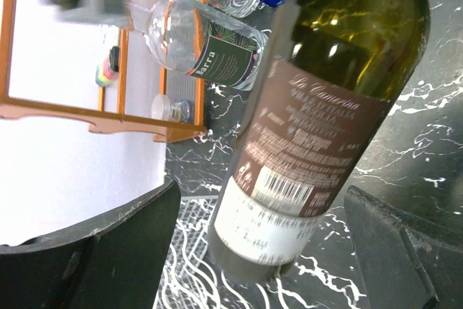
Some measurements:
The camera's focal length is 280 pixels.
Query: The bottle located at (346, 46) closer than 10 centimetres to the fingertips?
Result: Yes
